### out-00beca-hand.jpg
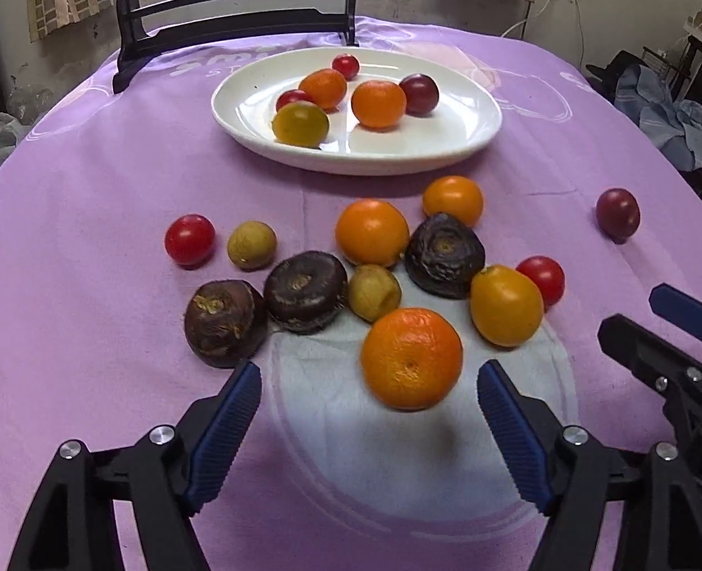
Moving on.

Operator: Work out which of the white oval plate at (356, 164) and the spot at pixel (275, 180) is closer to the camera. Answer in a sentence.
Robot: When the white oval plate at (356, 164) and the spot at pixel (275, 180) are compared by distance to the camera, the closer is the white oval plate at (356, 164).
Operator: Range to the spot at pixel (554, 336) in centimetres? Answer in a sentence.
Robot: Seen from the camera, the spot at pixel (554, 336) lies at a depth of 17.3 cm.
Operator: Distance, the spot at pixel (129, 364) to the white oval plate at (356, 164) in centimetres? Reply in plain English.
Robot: Straight-line distance, the spot at pixel (129, 364) to the white oval plate at (356, 164): 17.2 cm.
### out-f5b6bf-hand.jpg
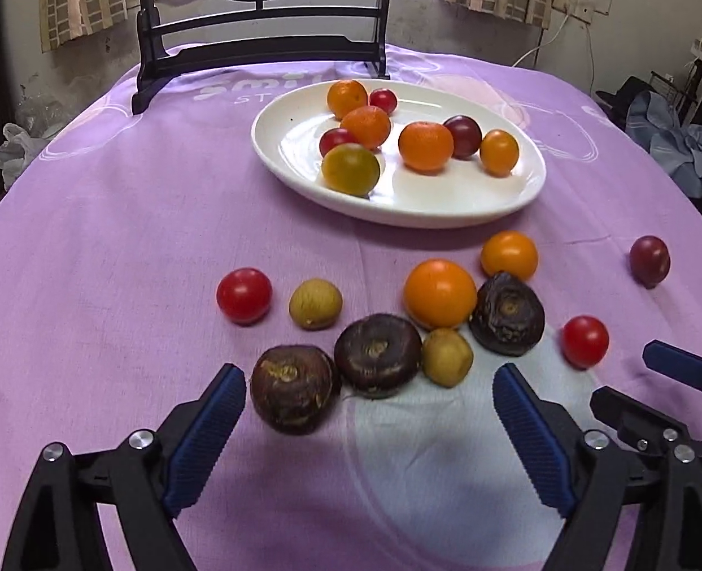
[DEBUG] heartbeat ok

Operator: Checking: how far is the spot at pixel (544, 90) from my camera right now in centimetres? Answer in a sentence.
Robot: The camera is separated from the spot at pixel (544, 90) by 46.3 cm.
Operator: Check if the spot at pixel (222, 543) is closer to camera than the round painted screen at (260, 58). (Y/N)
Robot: Y.
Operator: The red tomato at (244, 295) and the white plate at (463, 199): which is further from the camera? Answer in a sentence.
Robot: Between the red tomato at (244, 295) and the white plate at (463, 199), the greater distance from the camera belongs to the white plate.
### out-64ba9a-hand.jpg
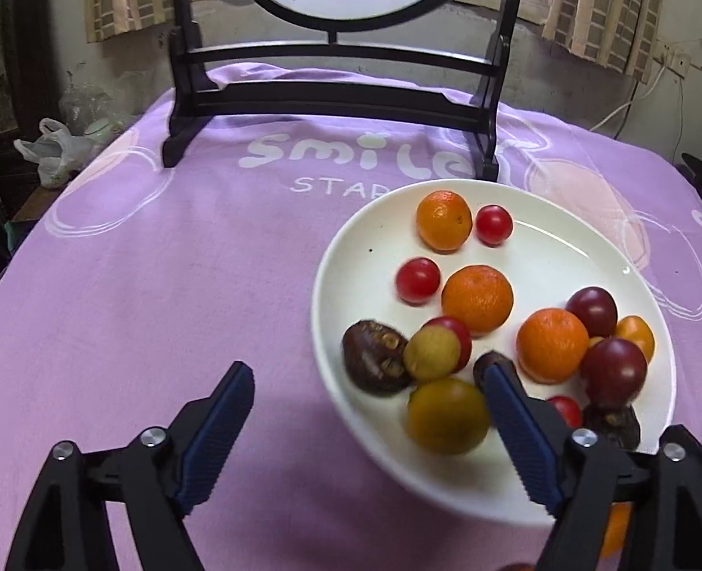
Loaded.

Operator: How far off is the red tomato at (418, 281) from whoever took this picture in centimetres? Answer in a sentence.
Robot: Relative to the camera, the red tomato at (418, 281) sits at a depth of 20.8 cm.
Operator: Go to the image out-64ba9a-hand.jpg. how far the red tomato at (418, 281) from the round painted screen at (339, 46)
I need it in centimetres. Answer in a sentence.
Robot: The actual distance between the red tomato at (418, 281) and the round painted screen at (339, 46) is close to 25.5 cm.
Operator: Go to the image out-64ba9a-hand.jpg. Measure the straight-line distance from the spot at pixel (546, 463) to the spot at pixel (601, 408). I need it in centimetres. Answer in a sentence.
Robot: Measured point to point, the spot at pixel (546, 463) and the spot at pixel (601, 408) are 11.8 cm apart.
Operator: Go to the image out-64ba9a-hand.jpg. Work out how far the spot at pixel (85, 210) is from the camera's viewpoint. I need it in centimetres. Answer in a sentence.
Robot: The image puts the spot at pixel (85, 210) at a depth of 26.5 cm.
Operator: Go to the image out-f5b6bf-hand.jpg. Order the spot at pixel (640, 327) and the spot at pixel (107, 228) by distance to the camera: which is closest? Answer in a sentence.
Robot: In the comparison between the spot at pixel (640, 327) and the spot at pixel (107, 228), the closer to the camera is the spot at pixel (640, 327).
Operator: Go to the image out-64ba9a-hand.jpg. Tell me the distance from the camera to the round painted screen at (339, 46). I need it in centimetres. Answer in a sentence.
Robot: From the lens, the round painted screen at (339, 46) is about 28.8 cm away.
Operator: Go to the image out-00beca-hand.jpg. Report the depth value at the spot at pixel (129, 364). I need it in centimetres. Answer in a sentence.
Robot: The camera is separated from the spot at pixel (129, 364) by 15.2 cm.
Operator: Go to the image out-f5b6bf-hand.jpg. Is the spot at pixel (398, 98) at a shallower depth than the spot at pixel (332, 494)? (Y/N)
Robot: N.
